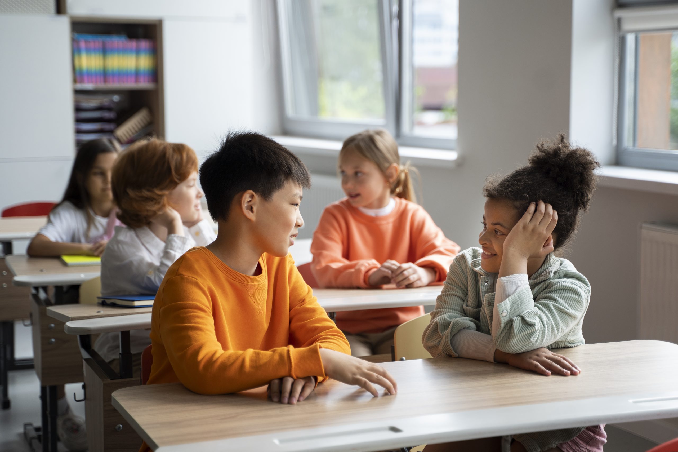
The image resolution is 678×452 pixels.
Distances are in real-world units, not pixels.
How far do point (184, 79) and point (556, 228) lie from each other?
4125 mm

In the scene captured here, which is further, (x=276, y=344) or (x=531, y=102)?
(x=531, y=102)

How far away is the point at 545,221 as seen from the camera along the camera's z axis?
60.6 inches

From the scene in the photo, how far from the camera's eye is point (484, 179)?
12.0ft

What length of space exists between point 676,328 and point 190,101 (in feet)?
12.4

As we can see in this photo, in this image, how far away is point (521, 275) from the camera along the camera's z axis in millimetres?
1518

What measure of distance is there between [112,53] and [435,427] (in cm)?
464

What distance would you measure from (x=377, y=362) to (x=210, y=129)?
12.0 feet

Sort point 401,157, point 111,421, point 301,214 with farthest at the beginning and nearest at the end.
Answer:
point 301,214
point 401,157
point 111,421

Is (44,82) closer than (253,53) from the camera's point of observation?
Yes

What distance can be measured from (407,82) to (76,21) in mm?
2369

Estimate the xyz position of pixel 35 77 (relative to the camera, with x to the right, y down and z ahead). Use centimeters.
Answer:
(-204, -100, 480)

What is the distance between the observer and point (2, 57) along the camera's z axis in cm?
468

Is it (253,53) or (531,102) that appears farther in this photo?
(253,53)

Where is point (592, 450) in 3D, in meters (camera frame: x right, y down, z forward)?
(0.52, 0.46, 1.47)

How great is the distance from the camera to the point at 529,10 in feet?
10.6

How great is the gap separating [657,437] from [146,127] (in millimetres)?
4107

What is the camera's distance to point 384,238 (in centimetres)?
274

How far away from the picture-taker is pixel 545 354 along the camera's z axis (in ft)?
4.86

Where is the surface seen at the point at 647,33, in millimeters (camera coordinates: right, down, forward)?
(1318, -821, 3043)

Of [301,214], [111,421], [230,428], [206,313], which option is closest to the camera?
[230,428]

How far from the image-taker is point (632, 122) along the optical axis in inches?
125

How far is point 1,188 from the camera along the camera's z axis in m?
4.75
